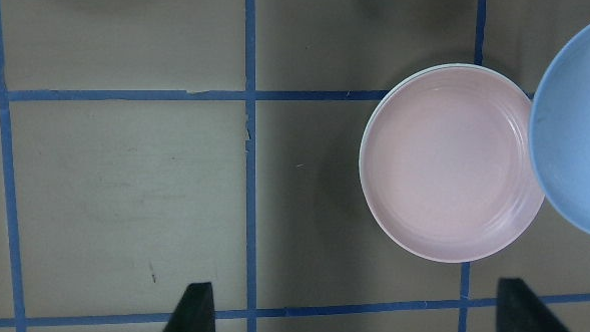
the pink plate located at column 452, row 190 horizontal offset from tool tip	13.7 cm to the right
the blue plate located at column 581, row 119 depth from viewpoint	46.2 cm
fingers-to-blue plate located at column 581, row 119 vertical offset, gripper frame	2.9 cm up
axial distance tip to the pink plate located at column 452, row 190	34.7 cm
the blue plate located at column 581, row 119 lateral side relative to the gripper	right
